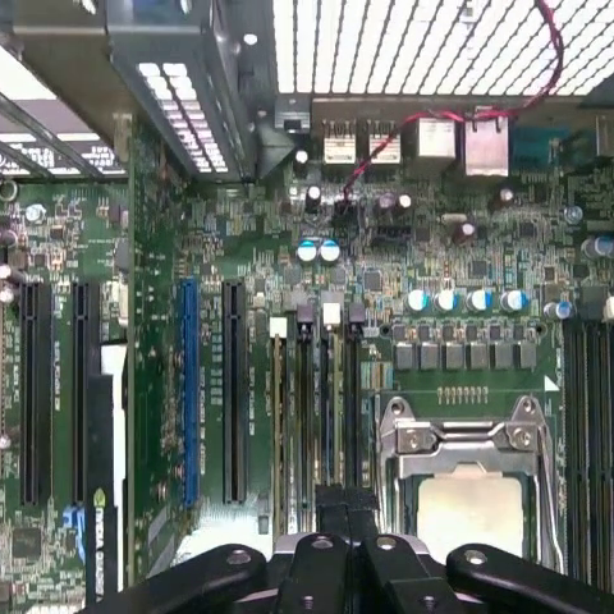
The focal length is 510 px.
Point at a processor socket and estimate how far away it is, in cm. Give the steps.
Position in the image: (467, 480)
Endpoints: (377, 483), (555, 483)
Size in the image = 555 - 377 = 178 px
Physical size ≈ 7.5 cm
Distance from the camera = focal length · physical size / size in the image = 510 · 7.5 / 178 = 21.5 cm
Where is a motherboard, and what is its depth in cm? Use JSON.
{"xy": [440, 244], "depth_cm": 21.6}
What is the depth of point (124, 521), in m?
0.14
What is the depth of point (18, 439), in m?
0.21
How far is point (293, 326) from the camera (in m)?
0.21
